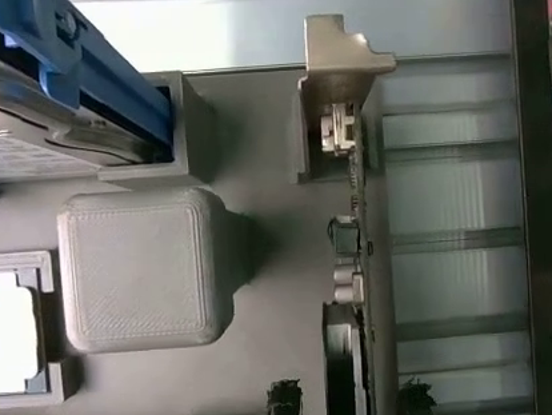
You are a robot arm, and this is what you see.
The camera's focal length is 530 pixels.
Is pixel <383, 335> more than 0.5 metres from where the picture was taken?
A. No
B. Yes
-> A
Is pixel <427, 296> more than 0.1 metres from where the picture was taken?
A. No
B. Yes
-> B
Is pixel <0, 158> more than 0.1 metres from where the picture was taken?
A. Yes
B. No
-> A
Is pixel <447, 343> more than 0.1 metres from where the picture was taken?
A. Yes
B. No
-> A
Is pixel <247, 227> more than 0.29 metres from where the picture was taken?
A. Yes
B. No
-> B
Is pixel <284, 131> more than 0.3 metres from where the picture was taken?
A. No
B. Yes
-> A
